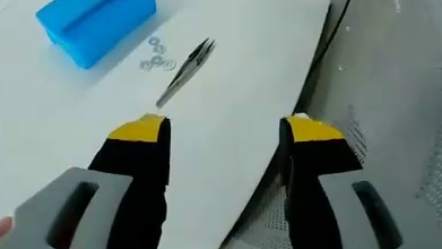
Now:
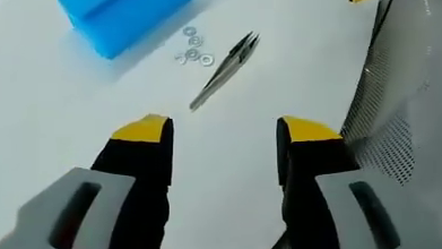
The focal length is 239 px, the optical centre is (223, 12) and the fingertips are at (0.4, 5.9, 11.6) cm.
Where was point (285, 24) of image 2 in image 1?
[239, 29]
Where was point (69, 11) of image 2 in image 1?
[48, 28]
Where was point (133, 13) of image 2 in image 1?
[104, 27]
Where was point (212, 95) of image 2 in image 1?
[174, 95]
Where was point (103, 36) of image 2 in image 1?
[80, 49]
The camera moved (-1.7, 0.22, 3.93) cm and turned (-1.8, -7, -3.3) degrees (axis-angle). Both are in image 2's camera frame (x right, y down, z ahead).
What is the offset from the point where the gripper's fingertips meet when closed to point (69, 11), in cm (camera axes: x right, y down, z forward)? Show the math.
Same point in image 1: (48, 28)
Lens distortion: too large to triangulate
Estimated depth ≈ 24.0 cm
Right of the camera ≈ -18.2 cm
Down from the camera ≈ 0.0 cm
From the fingertips = (right, down, depth) - fingertips = (-18.2, 0.0, 24.0) - (0.4, 5.9, 11.6) = (-18.6, -5.9, 12.4) cm
Between the fingers? no
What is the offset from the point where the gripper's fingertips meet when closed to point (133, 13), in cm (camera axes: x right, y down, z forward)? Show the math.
Same point in image 1: (104, 27)
Lens distortion: too large to triangulate
Estimated depth ≈ 25.6 cm
Right of the camera ≈ -10.1 cm
Down from the camera ≈ 0.1 cm
From the fingertips = (right, down, depth) - fingertips = (-10.1, 0.1, 25.6) - (0.4, 5.9, 11.6) = (-10.5, -5.8, 14.0) cm
Between the fingers? no
